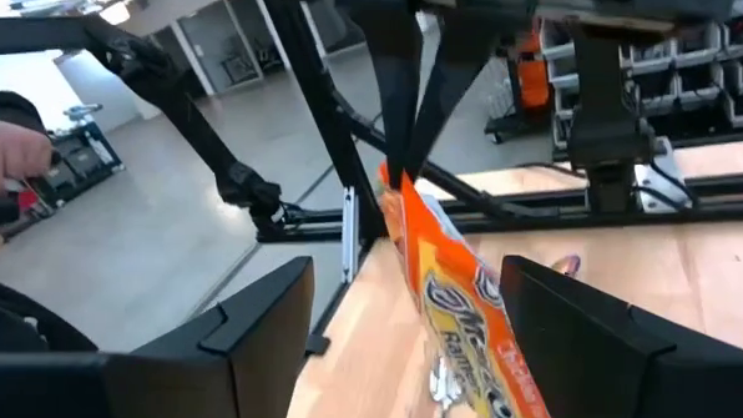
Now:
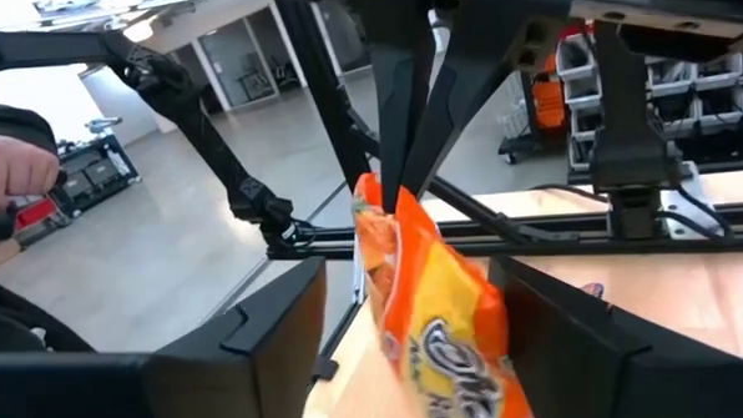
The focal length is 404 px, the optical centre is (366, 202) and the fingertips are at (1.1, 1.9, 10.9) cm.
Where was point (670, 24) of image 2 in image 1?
[614, 22]
